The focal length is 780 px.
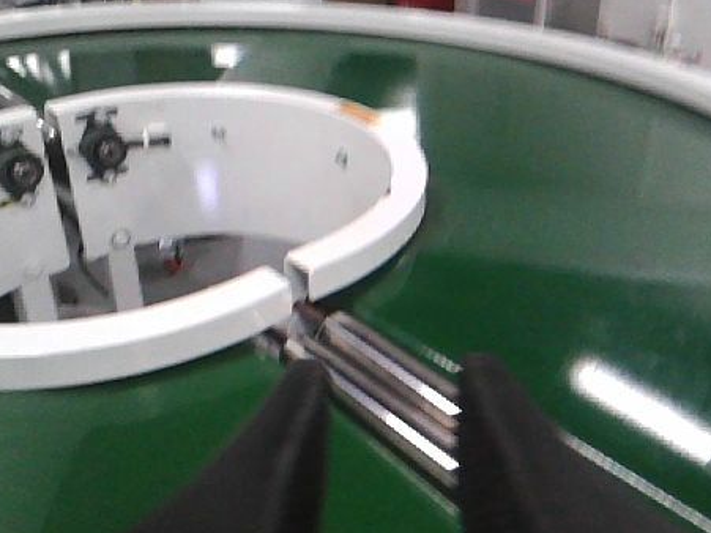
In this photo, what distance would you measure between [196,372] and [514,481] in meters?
0.556

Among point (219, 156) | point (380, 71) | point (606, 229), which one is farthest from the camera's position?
point (380, 71)

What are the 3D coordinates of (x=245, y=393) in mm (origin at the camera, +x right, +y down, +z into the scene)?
(-83, 95, 599)

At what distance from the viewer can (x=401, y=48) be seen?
1.428m

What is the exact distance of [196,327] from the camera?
0.615m

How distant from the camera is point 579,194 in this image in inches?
35.20

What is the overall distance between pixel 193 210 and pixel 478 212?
1.569 ft

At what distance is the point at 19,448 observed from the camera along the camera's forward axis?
553 millimetres

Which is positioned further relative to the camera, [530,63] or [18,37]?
[18,37]

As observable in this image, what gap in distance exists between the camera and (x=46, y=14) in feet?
4.855

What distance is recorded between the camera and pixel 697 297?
2.325 feet

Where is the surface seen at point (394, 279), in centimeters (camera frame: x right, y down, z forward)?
(3.7, 1.3, 73.8)

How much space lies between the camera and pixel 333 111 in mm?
1024

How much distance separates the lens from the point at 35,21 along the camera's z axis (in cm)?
146.9

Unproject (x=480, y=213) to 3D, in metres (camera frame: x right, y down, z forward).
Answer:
(0.138, -0.058, 0.857)

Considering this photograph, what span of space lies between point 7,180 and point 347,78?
55.3 cm

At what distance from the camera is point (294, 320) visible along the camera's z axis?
0.678 m

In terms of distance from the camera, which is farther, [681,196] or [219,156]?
[219,156]

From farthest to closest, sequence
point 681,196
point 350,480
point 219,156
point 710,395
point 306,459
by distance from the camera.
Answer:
point 219,156
point 681,196
point 710,395
point 350,480
point 306,459

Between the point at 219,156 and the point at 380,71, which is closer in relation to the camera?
the point at 219,156

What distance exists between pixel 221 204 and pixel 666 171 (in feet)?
2.007

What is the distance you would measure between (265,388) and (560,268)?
321 mm

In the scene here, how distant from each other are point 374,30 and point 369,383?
1.066m
